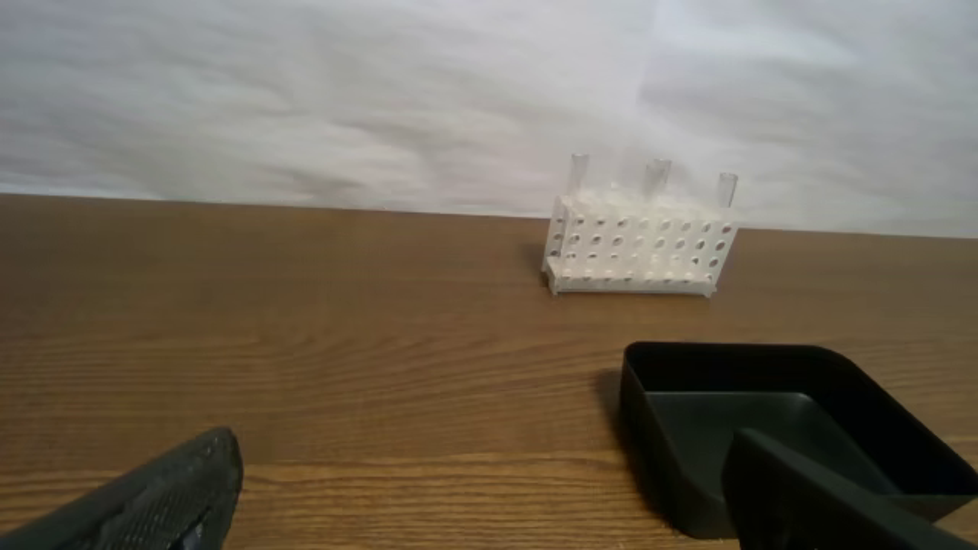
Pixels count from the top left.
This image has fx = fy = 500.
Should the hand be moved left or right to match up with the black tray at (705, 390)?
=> Right
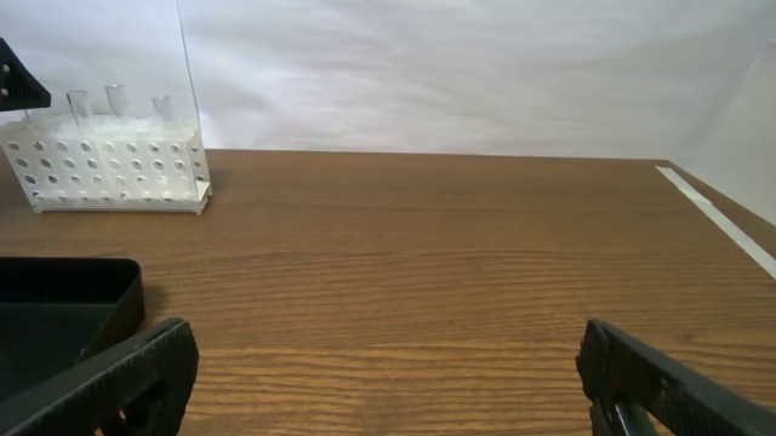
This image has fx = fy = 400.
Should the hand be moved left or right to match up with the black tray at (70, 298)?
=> Left
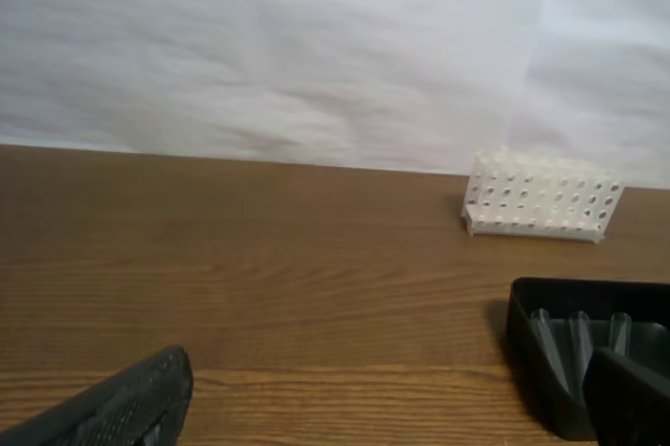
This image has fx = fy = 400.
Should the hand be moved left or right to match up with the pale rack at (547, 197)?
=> Right
